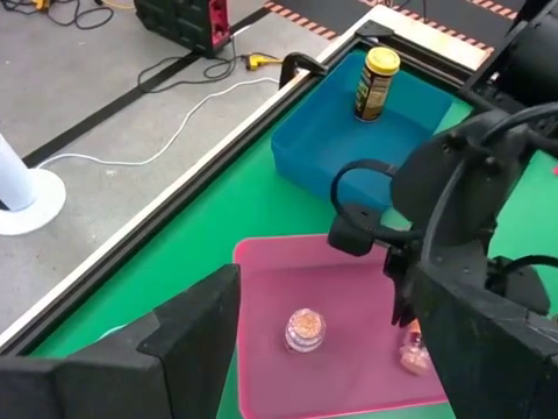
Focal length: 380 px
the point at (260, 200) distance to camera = 532 mm
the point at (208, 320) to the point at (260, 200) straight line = 456 mm
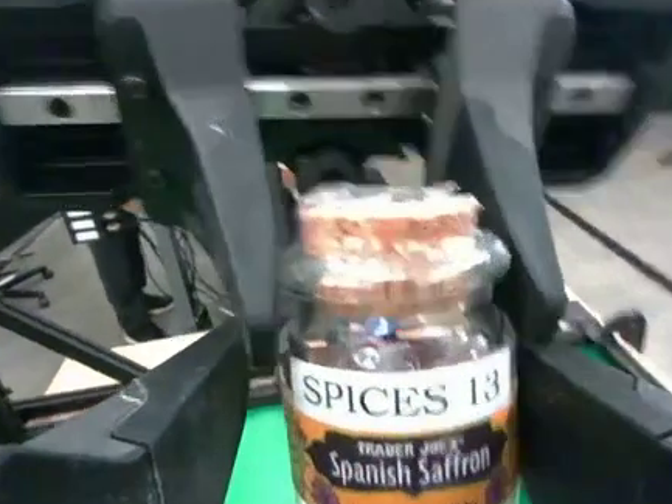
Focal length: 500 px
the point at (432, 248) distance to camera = 71 mm
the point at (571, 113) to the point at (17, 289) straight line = 3391 mm
